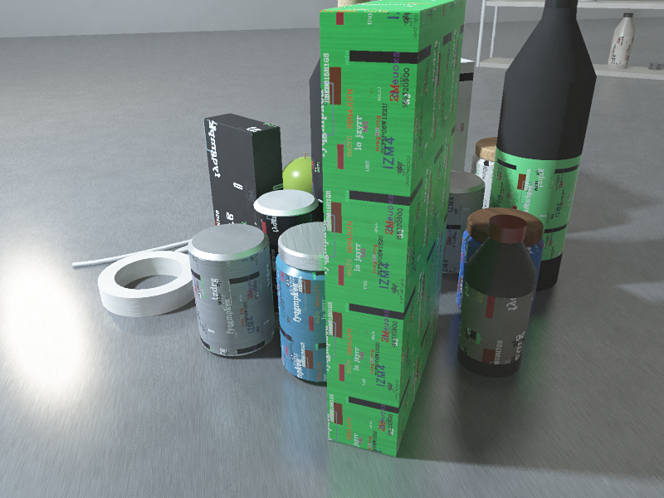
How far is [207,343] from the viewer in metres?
0.53

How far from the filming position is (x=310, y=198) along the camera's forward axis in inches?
22.25

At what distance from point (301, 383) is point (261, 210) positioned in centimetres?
17.1

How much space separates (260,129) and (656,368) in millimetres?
447

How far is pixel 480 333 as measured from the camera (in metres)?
0.48

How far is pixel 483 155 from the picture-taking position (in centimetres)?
72.0

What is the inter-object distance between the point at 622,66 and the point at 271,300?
188.9 cm

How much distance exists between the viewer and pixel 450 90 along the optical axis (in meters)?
0.42

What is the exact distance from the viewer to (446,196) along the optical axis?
493mm

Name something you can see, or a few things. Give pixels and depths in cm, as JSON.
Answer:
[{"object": "bottle", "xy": [544, 129], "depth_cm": 55.0}, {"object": "box", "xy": [384, 204], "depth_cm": 33.2}, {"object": "can", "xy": [232, 288], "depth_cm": 49.3}]

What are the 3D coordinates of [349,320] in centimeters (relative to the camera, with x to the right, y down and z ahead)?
(1.2, 4.9, 37.8)

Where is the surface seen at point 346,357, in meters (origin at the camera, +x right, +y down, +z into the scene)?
(0.010, 0.077, 0.393)

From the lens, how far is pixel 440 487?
39.3 centimetres

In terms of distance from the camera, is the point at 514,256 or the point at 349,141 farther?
the point at 514,256

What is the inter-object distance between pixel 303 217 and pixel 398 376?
212 millimetres

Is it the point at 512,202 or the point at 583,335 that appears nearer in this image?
the point at 583,335

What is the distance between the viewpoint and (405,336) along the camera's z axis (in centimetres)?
38.1

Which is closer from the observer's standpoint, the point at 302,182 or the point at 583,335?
the point at 583,335
